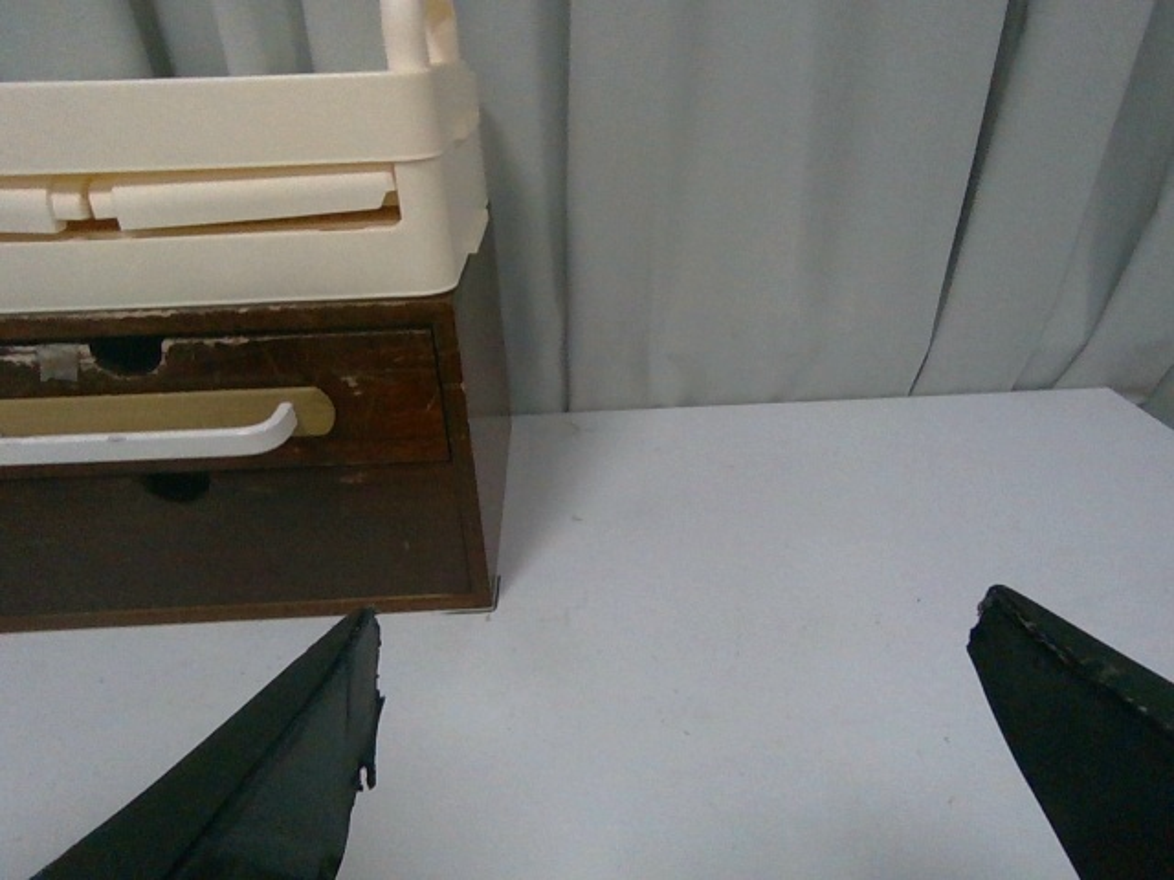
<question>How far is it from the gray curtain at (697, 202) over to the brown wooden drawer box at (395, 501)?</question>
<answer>About 360 millimeters.</answer>
